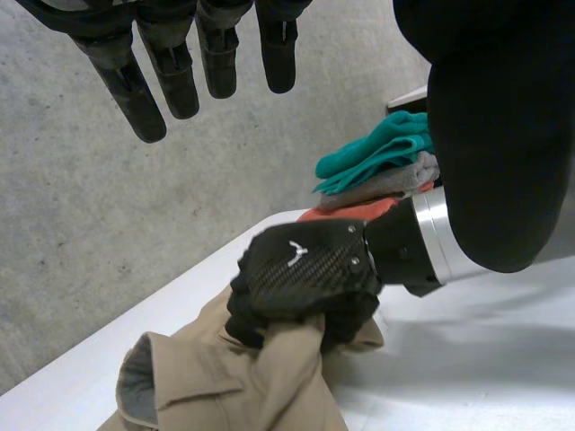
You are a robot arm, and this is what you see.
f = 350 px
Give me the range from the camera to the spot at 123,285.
Somewhere near 0.677 m.
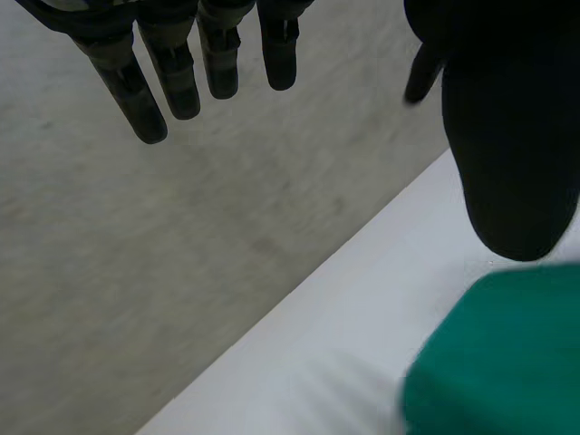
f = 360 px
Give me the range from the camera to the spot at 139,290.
Somewhere near 0.611 m.
